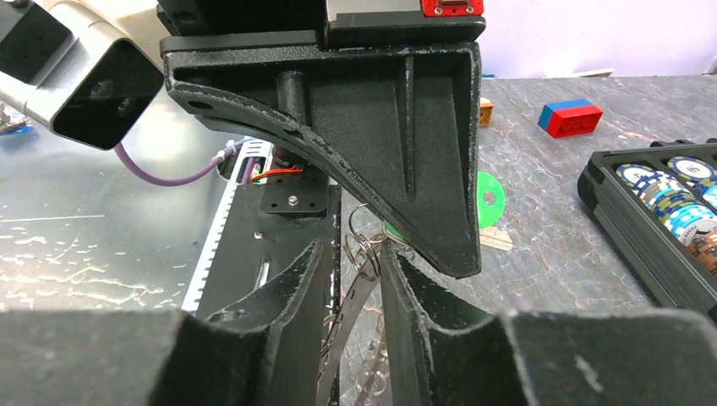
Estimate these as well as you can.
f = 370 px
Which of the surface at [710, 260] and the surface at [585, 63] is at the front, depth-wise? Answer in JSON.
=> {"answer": "surface at [710, 260]"}
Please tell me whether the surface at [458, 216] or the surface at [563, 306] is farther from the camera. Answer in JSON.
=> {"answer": "surface at [563, 306]"}
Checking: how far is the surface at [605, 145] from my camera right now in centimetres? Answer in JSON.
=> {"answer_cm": 47.6}
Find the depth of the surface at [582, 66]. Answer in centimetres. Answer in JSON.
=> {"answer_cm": 69.4}
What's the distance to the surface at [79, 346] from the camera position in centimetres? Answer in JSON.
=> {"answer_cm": 3.2}
